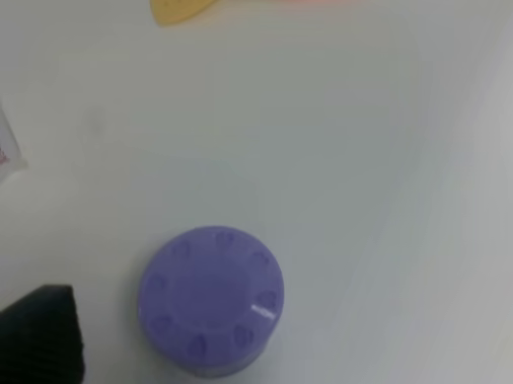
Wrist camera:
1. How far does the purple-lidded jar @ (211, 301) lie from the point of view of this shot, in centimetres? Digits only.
32.4
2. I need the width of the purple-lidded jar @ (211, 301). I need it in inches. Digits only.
3.0
